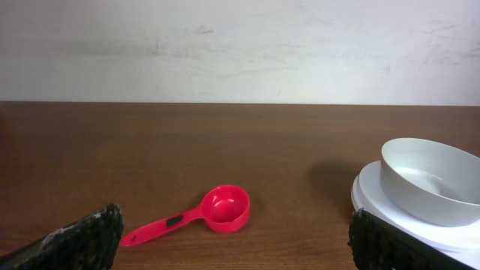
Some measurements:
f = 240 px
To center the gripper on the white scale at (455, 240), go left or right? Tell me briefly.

right

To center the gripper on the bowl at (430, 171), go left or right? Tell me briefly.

right

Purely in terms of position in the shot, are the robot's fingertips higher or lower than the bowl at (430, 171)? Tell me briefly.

In the shot, the robot's fingertips appear lower than the bowl at (430, 171).

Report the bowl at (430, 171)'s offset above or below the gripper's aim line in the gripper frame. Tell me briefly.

Shift 0.112 meters down.

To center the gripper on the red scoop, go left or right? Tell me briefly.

left

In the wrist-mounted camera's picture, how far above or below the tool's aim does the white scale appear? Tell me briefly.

Looks like 0.133 meters down.

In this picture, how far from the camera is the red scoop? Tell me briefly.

Roughly 0.319 meters.

